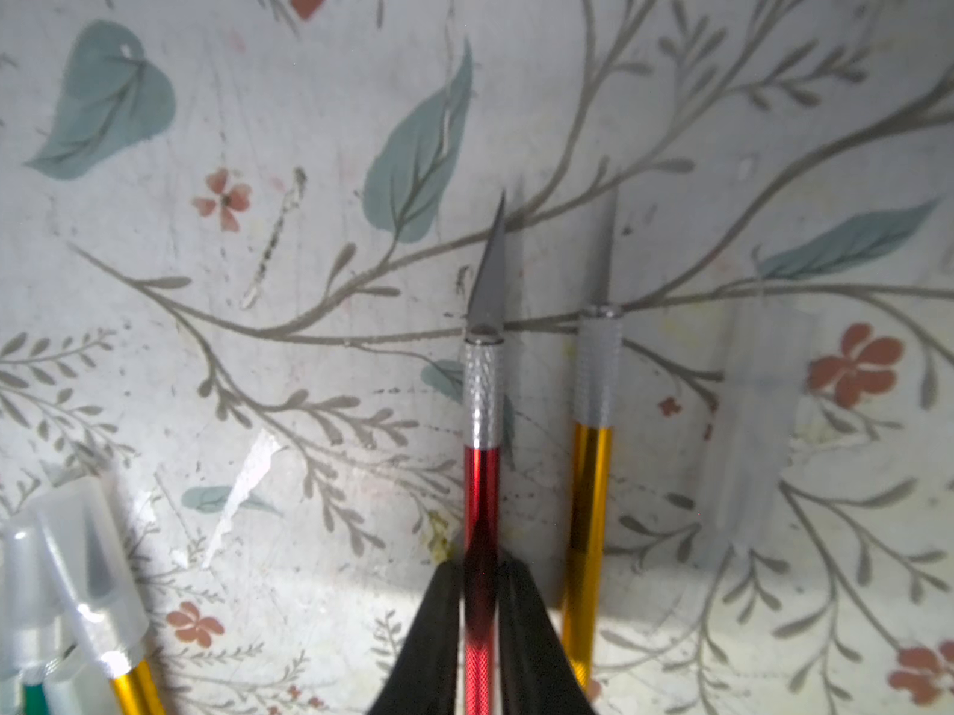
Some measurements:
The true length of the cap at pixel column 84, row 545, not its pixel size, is 48 mm.
